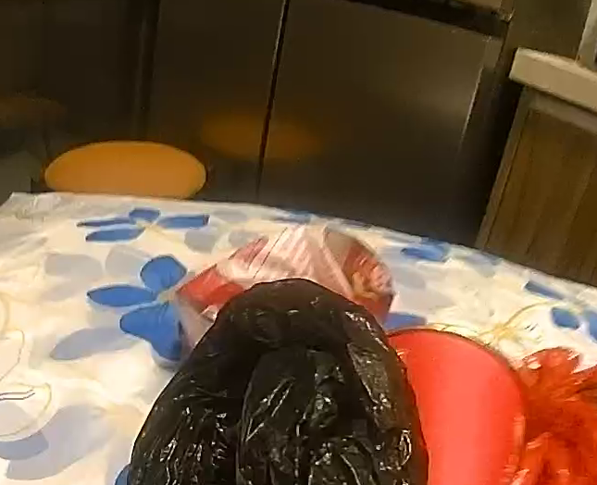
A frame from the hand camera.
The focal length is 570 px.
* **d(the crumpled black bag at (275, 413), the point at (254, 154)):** 973 mm
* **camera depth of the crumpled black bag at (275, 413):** 110 mm
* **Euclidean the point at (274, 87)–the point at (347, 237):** 751 mm
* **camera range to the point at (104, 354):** 260 mm
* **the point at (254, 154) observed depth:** 1059 mm
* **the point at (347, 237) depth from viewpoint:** 292 mm
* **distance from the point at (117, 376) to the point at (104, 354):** 18 mm
